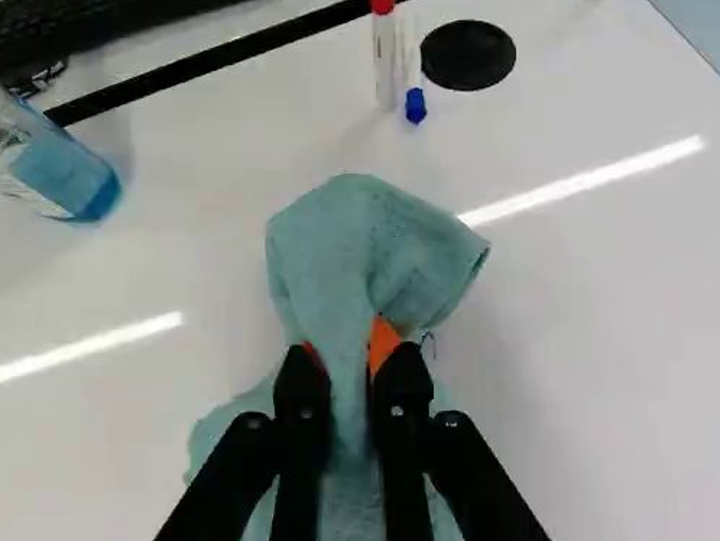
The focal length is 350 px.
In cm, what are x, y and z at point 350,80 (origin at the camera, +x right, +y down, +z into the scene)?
(-1.0, -18.6, 33.7)

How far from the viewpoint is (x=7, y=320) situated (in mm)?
283

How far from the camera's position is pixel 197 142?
328mm

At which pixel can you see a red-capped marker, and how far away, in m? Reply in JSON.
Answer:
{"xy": [383, 44], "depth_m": 0.257}

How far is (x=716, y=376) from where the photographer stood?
22.8 cm

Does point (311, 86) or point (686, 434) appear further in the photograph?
point (311, 86)

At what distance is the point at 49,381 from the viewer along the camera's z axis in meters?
0.263

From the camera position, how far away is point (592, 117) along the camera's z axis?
300 mm

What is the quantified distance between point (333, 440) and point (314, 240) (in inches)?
3.01

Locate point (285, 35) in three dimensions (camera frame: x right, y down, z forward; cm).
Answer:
(-8.1, -25.4, 36.9)

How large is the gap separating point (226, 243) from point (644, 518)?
1.127 feet

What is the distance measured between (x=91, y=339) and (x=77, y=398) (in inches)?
1.81

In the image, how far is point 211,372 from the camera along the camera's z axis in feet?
0.840

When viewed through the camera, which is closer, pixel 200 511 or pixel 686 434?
pixel 200 511

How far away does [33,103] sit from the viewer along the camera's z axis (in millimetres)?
359

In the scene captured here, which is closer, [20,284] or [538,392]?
[538,392]

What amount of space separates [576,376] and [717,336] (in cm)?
10.1

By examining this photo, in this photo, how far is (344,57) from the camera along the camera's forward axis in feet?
1.140

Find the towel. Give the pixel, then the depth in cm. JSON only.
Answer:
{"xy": [359, 239], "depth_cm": 14.3}
